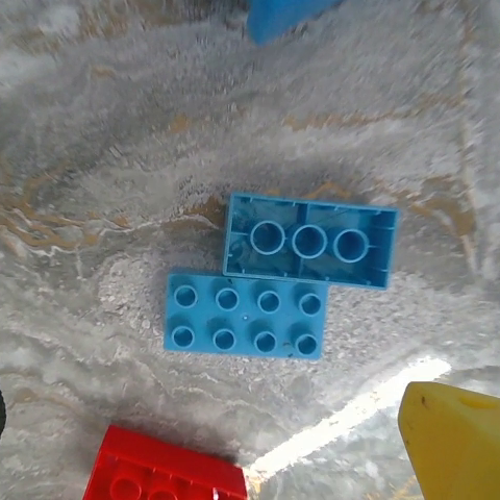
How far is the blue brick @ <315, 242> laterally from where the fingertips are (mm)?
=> Just about 45 millimetres right.
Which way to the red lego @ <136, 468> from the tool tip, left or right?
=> Going by the photo, left.
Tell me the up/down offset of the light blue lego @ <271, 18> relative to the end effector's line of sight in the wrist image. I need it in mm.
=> Move 83 millimetres up.
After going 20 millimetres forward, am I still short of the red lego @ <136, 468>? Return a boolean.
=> true
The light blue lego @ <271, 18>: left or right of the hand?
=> Right, judging by the image.
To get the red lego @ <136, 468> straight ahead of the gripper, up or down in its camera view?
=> Down, in its own frame.
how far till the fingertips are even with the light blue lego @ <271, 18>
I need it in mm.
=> 81 millimetres along the approach axis.
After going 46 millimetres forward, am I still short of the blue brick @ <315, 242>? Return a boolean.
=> true
